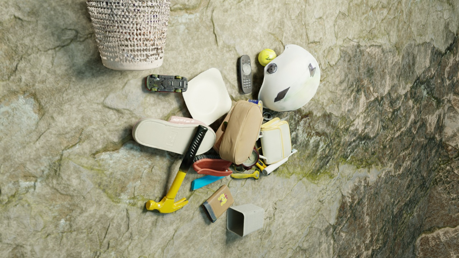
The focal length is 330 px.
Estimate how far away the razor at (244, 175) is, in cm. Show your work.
Opposite edges: (230, 174), (259, 174)
True span across the line of sight ≈ 10.6 cm
Span in the image = 259 - 230 = 29 px
Distance from the camera = focal length · true span / span in the image = 330 · 10.6 / 29 = 120.6 cm
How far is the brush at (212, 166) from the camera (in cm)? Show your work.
Opposite edges: (192, 166), (232, 171)
True span across the line of sight ≈ 13.3 cm
Span in the image = √((232 - 192)² + (171 - 166)²) = 40 px
Distance from the camera = focal length · true span / span in the image = 330 · 13.3 / 40 = 109.7 cm
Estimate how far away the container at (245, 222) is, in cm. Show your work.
Opposite edges: (226, 219), (263, 219)
True span across the line of sight ≈ 13.6 cm
Span in the image = 263 - 226 = 37 px
Distance from the camera = focal length · true span / span in the image = 330 · 13.6 / 37 = 121.3 cm
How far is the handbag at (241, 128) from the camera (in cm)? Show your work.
Opposite edges: (259, 101), (238, 164)
True span across the line of sight ≈ 22.0 cm
Span in the image = √((259 - 238)² + (164 - 101)²) = 66 px
Distance from the camera = focal length · true span / span in the image = 330 · 22.0 / 66 = 110.0 cm
